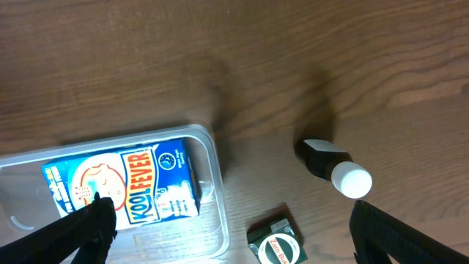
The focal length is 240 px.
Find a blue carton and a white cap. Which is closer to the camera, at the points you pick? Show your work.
Blue carton: pixel (139, 174), depth ≈ 29.4 cm
White cap: pixel (350, 178), depth ≈ 21.7 cm
Depths: 21.7 < 29.4
Closer: white cap
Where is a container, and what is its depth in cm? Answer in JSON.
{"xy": [187, 239], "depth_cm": 34.7}
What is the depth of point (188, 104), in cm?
31.1
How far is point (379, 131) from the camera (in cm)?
32.3
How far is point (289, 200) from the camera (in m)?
0.339
